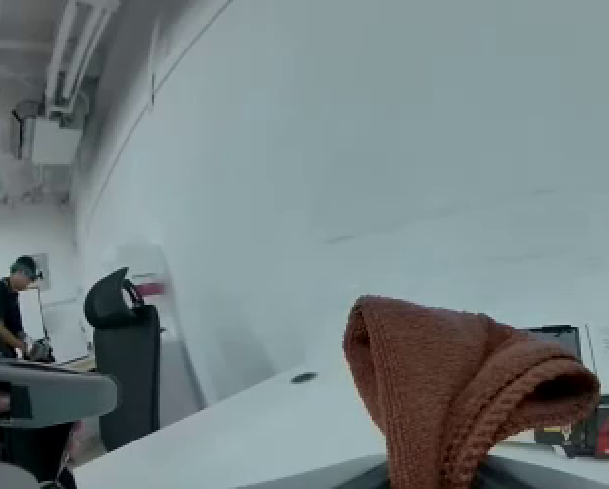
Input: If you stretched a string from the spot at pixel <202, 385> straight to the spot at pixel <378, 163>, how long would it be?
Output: 1309 millimetres.
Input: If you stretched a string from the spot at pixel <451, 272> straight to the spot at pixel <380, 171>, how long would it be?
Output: 271 millimetres.
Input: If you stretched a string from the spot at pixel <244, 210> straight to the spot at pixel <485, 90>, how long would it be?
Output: 772 millimetres.
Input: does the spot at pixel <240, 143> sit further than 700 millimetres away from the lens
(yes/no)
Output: Yes.
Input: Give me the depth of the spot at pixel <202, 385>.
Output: 1420 millimetres.
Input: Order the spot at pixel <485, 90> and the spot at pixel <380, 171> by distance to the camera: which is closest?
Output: The spot at pixel <485, 90>.
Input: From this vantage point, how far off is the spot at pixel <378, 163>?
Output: 651 millimetres.
